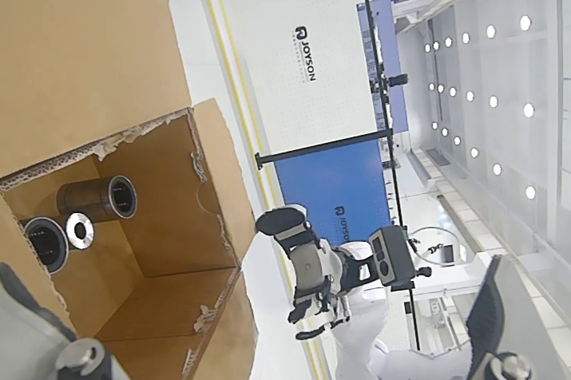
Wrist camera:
1. Tell me how wide the dark cylinder located at (104,199) is.
a. 2.8 centimeters
b. 4.6 centimeters
b
2. Which is farther away in this picture, the dark cylinder located at (104,199) or the cardboard box?
a. the dark cylinder
b. the cardboard box
a
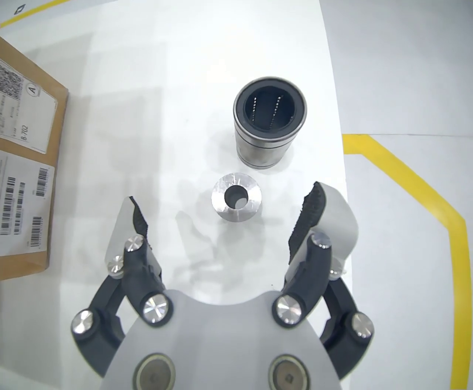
3. Tell me how wide the small metal disc located at (235,194) is.
a. 6.1 centimeters
b. 3.8 centimeters
b
